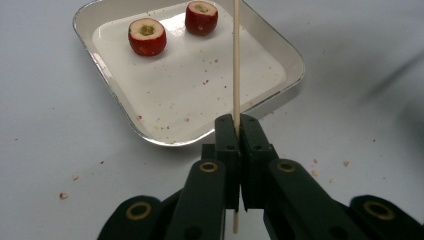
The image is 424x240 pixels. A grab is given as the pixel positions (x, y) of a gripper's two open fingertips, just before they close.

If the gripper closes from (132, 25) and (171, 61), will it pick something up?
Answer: Yes

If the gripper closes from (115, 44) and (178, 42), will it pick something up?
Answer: Yes

